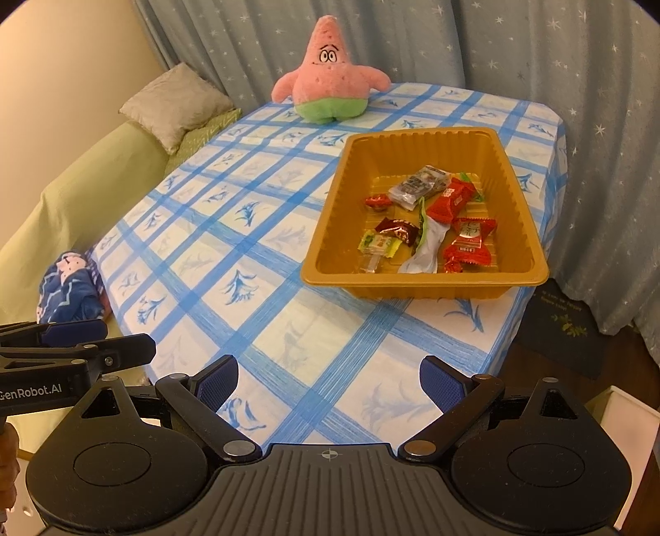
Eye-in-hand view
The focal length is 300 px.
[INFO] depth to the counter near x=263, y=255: 16 inches
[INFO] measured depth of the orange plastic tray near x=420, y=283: 9 inches
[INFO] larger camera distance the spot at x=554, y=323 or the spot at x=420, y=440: The spot at x=554, y=323
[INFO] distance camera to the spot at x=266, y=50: 36 inches
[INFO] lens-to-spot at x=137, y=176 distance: 48 inches
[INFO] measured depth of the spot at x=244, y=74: 45 inches
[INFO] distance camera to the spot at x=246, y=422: 11 inches
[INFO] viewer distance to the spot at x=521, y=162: 15 inches
